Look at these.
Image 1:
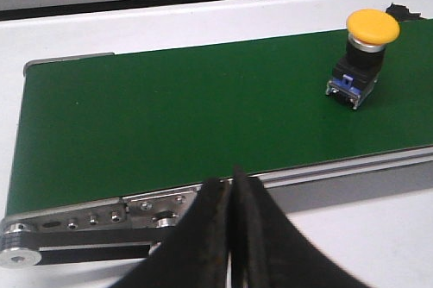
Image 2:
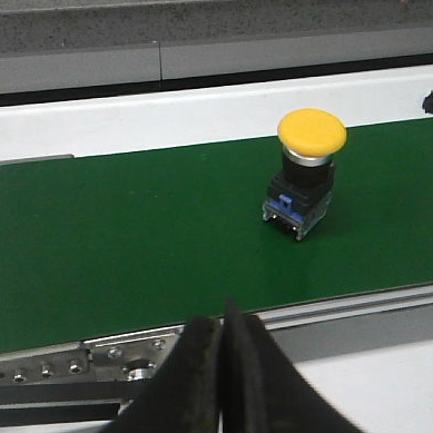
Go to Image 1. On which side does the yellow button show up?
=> Right.
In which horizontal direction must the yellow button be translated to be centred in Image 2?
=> Left.
